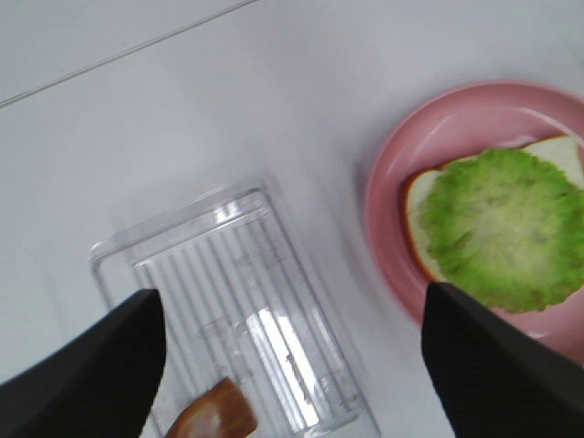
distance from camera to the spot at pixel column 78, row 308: 0.36 m
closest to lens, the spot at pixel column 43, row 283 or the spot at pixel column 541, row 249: The spot at pixel column 541, row 249
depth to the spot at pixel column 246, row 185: 0.36 m
